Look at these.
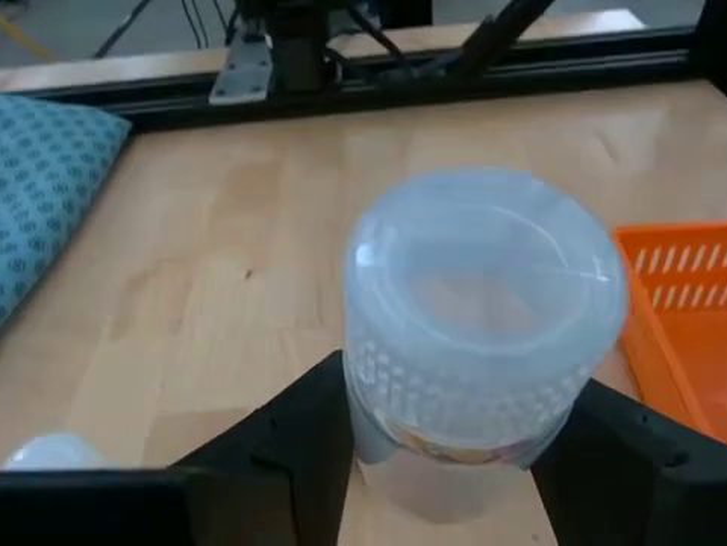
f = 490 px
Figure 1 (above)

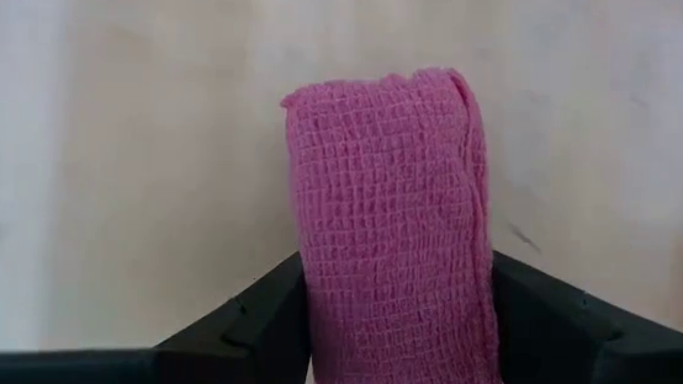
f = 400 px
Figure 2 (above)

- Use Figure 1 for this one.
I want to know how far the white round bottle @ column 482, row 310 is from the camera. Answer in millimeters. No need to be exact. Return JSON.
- {"result_mm": 64}
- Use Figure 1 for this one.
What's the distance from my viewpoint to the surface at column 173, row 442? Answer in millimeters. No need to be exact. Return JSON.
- {"result_mm": 240}
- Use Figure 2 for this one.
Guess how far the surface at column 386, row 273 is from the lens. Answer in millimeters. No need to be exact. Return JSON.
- {"result_mm": 85}
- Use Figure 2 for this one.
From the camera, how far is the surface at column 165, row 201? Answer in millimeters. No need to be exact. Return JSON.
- {"result_mm": 116}
